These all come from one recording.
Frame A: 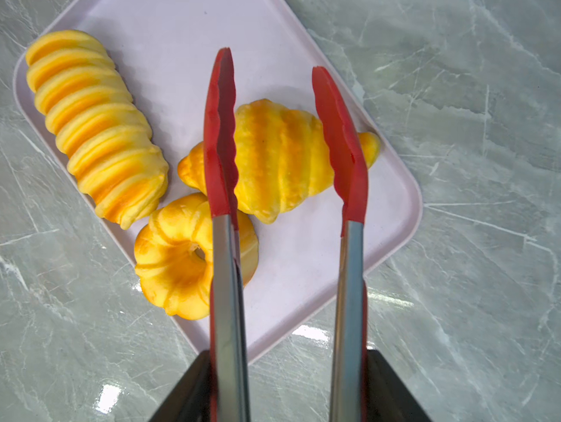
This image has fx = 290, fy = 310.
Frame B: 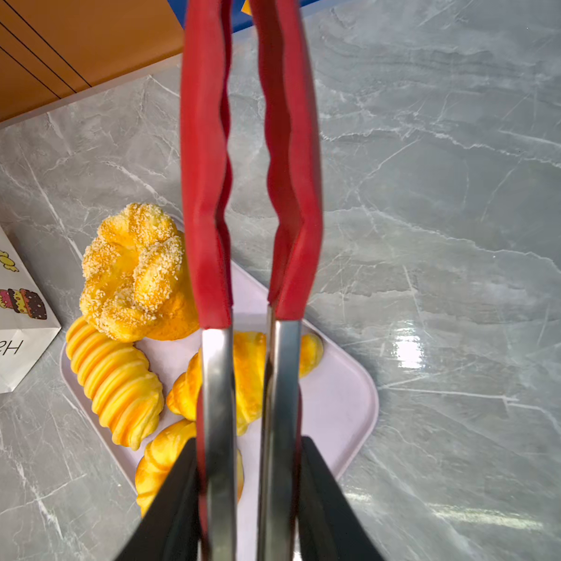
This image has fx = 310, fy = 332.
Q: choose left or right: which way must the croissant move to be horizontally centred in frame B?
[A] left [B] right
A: B
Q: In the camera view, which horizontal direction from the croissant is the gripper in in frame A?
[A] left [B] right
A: B
